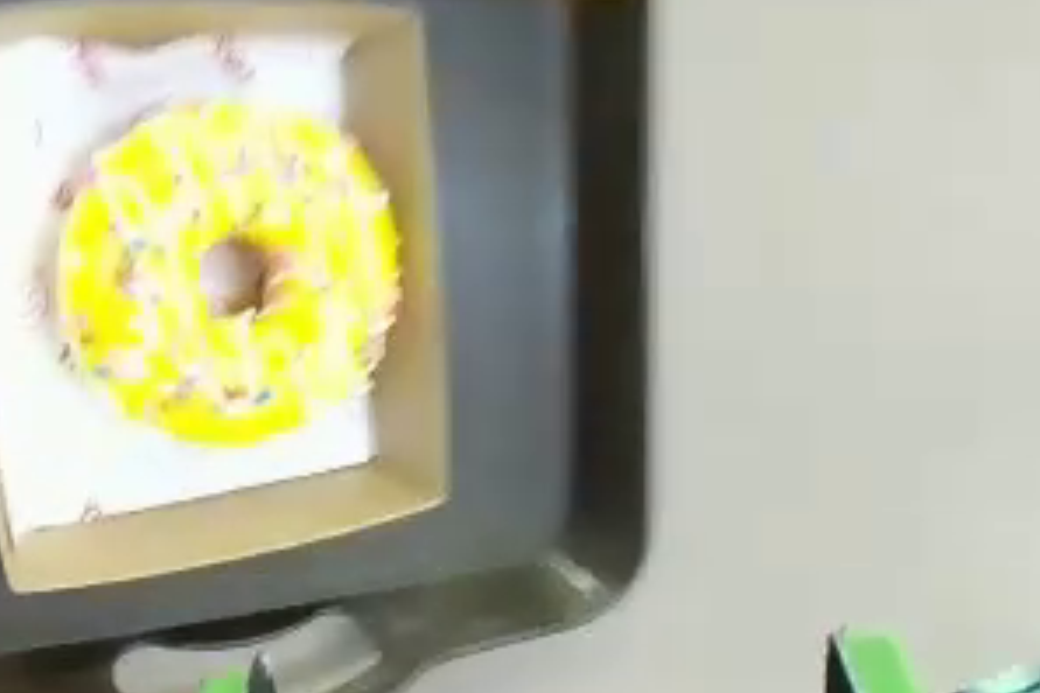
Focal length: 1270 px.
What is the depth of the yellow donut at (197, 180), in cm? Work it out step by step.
Actual span ≈ 9.0 cm
Opposite edges: (227, 103), (227, 442)
Span in pixels = 442 − 103 = 339 px
Depth = focal length × actual span ÷ span in pixels = 1270 × 9.0 ÷ 339 = 33.7 cm
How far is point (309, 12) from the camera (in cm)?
34.2
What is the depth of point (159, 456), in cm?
34.1
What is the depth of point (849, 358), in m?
0.526
